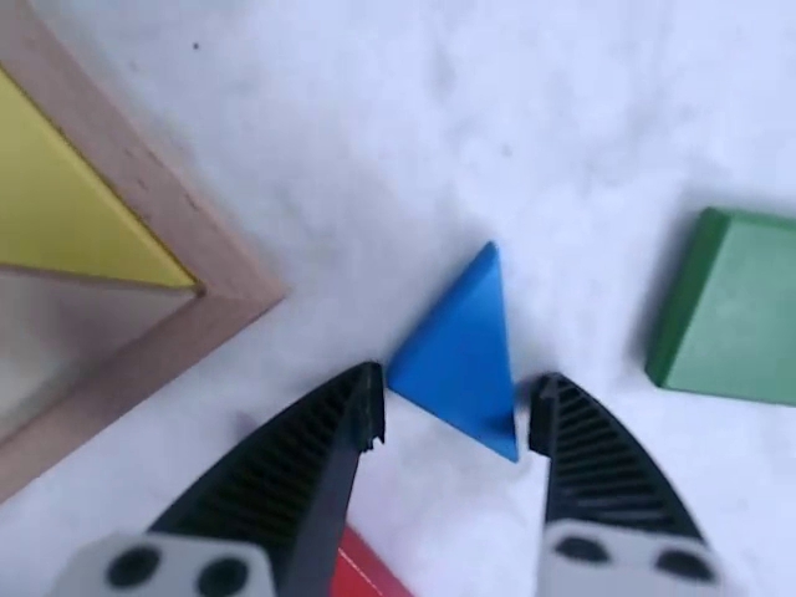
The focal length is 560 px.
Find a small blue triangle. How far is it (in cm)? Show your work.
Location: (449, 367)
Endpoints: (391, 363), (506, 351)
Size in pixels = √((506 - 391)² + (363 - 351)²) = 116 px
True size ≈ 2.4 cm
Distance from the camera = focal length · true size / size in pixels = 560 · 2.4 / 116 = 11.6 cm
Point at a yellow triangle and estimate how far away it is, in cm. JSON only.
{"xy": [65, 223], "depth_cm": 10.0}
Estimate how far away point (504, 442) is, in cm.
12.1
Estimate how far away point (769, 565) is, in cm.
14.2
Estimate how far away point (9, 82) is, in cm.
9.0
